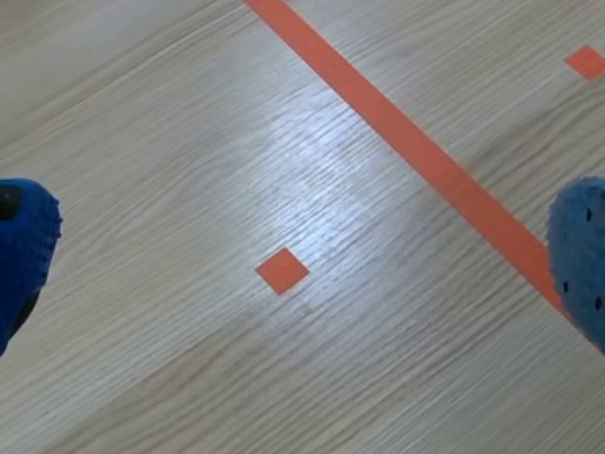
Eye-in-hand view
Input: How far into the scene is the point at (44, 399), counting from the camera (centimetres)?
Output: 31.5
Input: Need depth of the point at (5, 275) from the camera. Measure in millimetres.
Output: 94
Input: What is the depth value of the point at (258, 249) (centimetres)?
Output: 34.3
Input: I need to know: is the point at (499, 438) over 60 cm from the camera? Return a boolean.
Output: False
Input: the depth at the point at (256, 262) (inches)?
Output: 13.4
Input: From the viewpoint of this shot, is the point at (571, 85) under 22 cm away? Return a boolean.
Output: False
